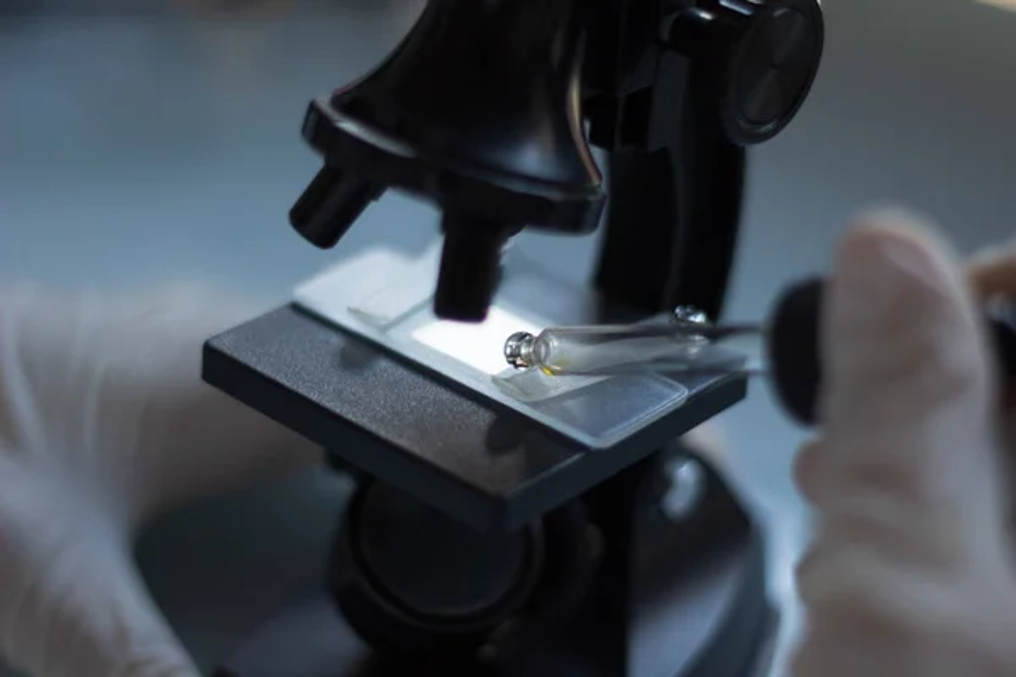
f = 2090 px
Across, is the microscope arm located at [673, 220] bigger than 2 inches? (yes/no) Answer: no
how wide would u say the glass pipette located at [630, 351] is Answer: 0.4 inches
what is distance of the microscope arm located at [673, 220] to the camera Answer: 18.1 inches
